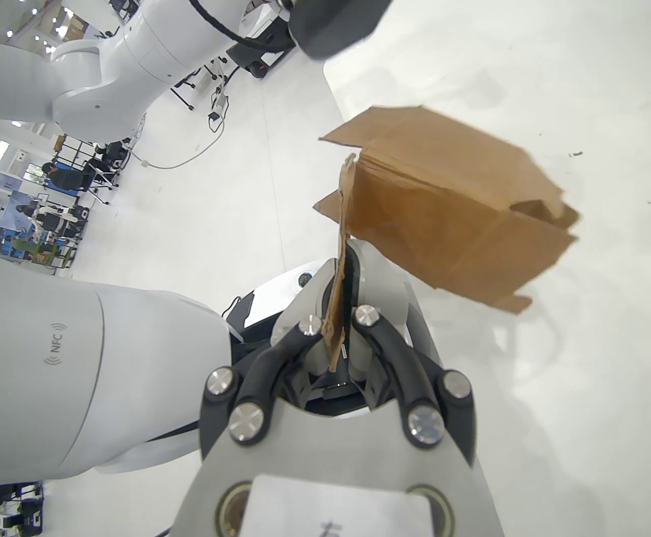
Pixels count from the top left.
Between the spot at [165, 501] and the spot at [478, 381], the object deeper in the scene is the spot at [165, 501].
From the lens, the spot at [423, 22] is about 402 mm away.
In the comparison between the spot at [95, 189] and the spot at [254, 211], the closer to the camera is the spot at [254, 211].
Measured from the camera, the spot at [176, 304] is 333 mm away.
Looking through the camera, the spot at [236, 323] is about 800 mm away.
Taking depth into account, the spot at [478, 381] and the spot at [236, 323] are 745 mm apart.
